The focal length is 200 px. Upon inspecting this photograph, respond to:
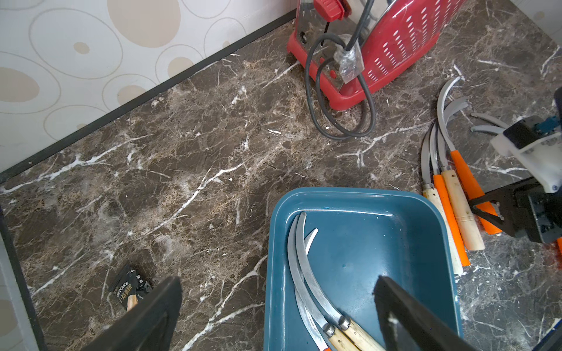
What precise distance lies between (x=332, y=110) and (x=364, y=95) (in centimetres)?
6.2

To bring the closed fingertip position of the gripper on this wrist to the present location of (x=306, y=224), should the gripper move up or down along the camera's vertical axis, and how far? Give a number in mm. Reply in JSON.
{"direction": "down", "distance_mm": 30}

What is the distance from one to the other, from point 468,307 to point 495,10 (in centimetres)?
59.7

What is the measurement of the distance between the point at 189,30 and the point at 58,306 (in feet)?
1.618

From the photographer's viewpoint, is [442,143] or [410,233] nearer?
[410,233]

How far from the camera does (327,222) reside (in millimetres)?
340

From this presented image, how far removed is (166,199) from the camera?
349 mm

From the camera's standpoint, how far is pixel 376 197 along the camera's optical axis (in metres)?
0.294

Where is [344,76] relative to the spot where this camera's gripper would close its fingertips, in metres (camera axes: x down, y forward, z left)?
(-0.171, 0.163, -0.087)

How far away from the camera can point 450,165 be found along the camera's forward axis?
0.369 metres

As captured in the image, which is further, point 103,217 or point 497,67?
point 497,67

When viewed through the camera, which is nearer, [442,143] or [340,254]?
[340,254]

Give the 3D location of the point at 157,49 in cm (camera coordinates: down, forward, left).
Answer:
(-22.1, 36.9, 22.9)

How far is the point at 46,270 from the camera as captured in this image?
32.2 cm

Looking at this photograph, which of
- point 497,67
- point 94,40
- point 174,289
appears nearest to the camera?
point 174,289

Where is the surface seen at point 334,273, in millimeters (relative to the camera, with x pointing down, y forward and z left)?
(152, 322, -92)

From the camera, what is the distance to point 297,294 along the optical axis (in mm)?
310

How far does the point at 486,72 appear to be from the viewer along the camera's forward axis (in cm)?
41.3

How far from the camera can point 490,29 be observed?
43.6cm

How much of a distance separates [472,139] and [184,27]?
587 mm

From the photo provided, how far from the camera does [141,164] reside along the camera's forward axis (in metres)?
0.361

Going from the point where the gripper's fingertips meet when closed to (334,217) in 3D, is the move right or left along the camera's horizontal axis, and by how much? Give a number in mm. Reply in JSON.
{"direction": "right", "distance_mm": 97}

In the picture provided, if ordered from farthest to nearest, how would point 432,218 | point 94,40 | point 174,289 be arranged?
point 94,40, point 432,218, point 174,289

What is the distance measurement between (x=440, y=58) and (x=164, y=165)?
600 millimetres

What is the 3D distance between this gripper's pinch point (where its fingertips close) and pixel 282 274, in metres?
0.244

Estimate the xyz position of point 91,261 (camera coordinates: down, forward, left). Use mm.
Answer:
(135, 325, 311)
